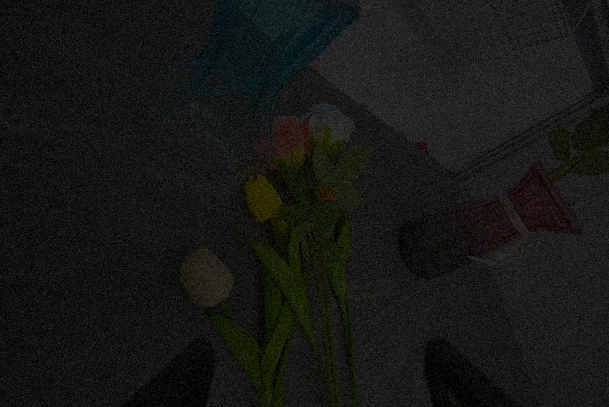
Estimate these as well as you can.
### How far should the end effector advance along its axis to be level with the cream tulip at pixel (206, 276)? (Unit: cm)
About 8.7 cm.

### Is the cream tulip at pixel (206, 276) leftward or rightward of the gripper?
That's left.

